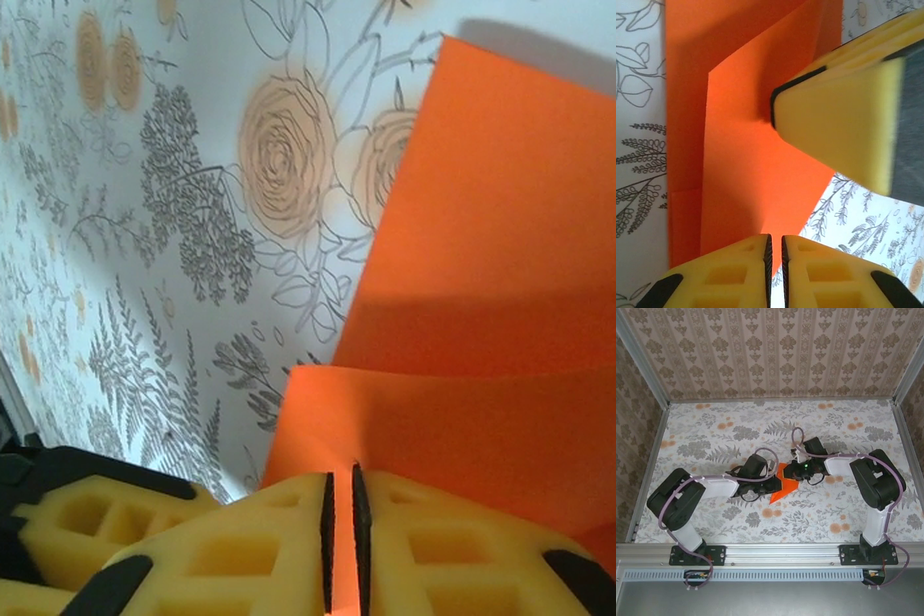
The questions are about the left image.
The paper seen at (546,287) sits 5.0cm from the gripper's fingertips.
